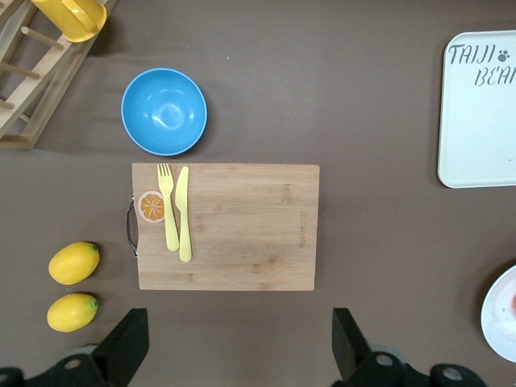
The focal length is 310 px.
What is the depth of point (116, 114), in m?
0.54
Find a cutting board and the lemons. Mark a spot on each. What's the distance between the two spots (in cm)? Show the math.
Cutting board: at (226, 226), depth ≈ 56.5 cm
Lemons: at (72, 263), depth ≈ 53.0 cm
Gap across the image ≈ 26.9 cm
Depth gap = 56.5 - 53.0 = 3.5 cm
Distance = sqrt(gap across the image^2 + depth gap^2) = sqrt(26.9^2 + 3.5^2) = 27.1 cm
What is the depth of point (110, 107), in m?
0.54
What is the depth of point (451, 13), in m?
0.52
